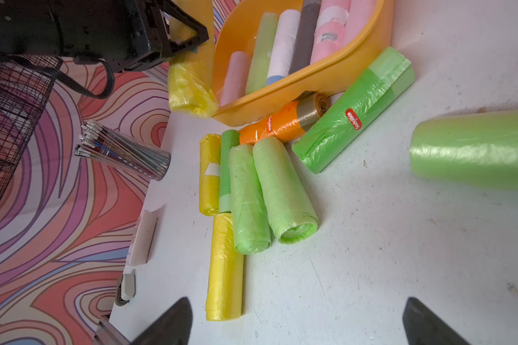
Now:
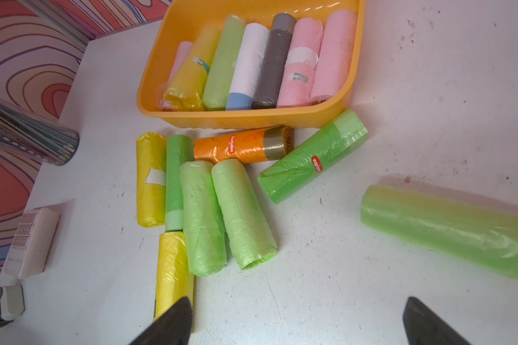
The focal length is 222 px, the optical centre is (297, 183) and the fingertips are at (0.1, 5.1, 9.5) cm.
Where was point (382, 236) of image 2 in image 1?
[450, 190]
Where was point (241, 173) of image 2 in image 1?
[278, 149]
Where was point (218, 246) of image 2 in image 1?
[260, 222]
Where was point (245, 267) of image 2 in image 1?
[282, 238]
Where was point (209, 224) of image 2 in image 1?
[250, 201]
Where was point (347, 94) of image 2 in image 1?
[380, 29]
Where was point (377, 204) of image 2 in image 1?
[431, 140]
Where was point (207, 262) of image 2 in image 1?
[248, 236]
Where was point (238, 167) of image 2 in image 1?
[275, 143]
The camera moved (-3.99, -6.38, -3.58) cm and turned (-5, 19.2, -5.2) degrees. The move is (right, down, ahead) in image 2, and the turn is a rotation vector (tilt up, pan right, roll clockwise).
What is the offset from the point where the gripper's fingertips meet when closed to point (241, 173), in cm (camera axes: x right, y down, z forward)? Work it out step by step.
In image 1: (278, 149)
Lens distortion: small
Without the rotation = (278, 149) rotated by (5, -19.2, 5.2) degrees = (201, 119)
Disparity in y = 119 - 173 = -54 px
Pixels from centre = 119 - 183 = -64 px
Depth = (focal length * move down - pixels from centre * move ahead) / disparity = (222 * (-6.38) - (-64) * (-3.58)) / (-54) = (-1416.36 - 229.12) / (-54) = -1645.48 / (-54) = 30.5 cm
Right of the camera = (x - centre x) * depth / focal length = (241 - 297) * 30.5 / 222 = -7.7 cm
Down from the camera = (y - centre y) * depth / focal length = (173 - 183) * 30.5 / 222 = -1.4 cm
From the fingertips = (right, down, depth) - fingertips = (-7.7, -1.4, 30.5) - (0.1, 5.1, 9.5) = (-7.8, -6.5, 21.0) cm
Would closing now pinch that exact spot? no
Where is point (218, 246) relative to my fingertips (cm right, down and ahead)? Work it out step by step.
In image 1: (260, 222)
Lens distortion: small
Without the rotation = (260, 222) rotated by (5, -19.2, 5.2) degrees = (174, 198)
Disparity in y = 198 - 246 = -48 px
Pixels from centre = 198 - 183 = 15 px
Depth = (focal length * move down - pixels from centre * move ahead) / disparity = (222 * (-6.38) - 15 * (-3.58)) / (-48) = (-1416.36 - (-53.7)) / (-48) = -1362.66 / (-48) = 28.4 cm
Right of the camera: about -10.1 cm
Down from the camera: about 7.5 cm
From the fingertips = (right, down, depth) - fingertips = (-10.1, 7.5, 28.4) - (0.1, 5.1, 9.5) = (-10.2, 2.4, 18.9) cm
Would closing now pinch that exact spot? no
